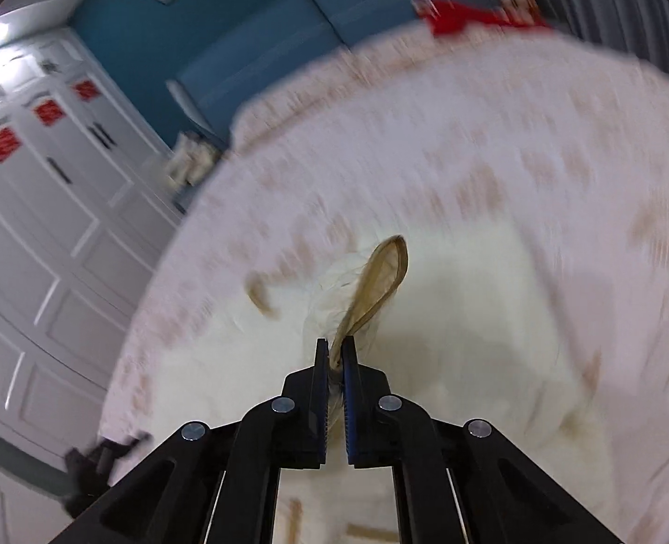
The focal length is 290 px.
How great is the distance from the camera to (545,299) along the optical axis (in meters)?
0.22

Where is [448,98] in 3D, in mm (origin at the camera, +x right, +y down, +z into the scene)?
(280, -430, 582)

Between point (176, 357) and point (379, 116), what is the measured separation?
0.75 metres

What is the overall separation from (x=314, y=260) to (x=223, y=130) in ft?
4.71

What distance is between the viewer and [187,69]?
48.35 inches

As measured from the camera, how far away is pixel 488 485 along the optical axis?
1.75 inches

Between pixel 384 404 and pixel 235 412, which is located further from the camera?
pixel 235 412

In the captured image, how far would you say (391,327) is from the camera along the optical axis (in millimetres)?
293

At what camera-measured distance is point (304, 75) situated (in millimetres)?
1074

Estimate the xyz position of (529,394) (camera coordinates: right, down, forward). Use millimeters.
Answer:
(157, 98, 179)

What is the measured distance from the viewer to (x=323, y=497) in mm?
190

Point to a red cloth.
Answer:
[469, 14]

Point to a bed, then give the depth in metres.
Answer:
[544,149], 0.327 metres

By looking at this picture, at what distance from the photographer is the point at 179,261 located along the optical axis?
75.7 centimetres

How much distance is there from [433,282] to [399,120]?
0.49 m

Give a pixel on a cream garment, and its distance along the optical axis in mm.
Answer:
(464, 336), 245 mm

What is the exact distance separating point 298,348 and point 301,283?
120 mm

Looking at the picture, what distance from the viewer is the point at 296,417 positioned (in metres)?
0.08

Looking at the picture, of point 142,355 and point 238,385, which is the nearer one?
point 238,385

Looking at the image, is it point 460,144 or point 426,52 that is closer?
point 460,144
